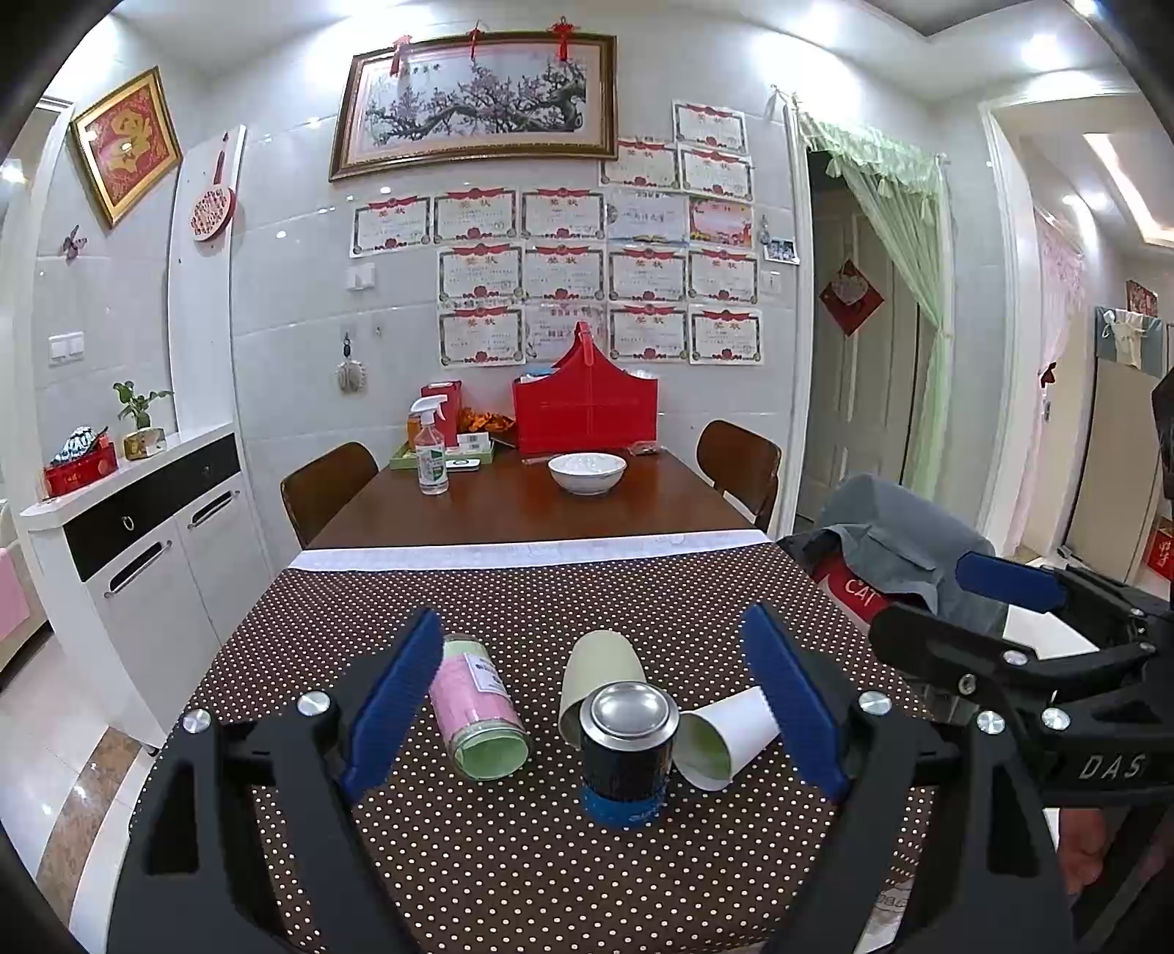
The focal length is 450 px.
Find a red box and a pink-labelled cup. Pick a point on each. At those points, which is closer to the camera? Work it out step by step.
Red box: pixel (585, 412), depth ≈ 125.4 cm
Pink-labelled cup: pixel (478, 709), depth ≈ 31.6 cm
Depths: 31.6 < 125.4
Answer: pink-labelled cup
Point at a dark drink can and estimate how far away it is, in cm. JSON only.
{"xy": [628, 753], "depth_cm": 23.6}
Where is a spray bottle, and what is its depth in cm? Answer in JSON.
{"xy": [431, 448], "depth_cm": 93.3}
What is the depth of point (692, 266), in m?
1.330
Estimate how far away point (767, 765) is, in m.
0.312
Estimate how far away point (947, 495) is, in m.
1.732
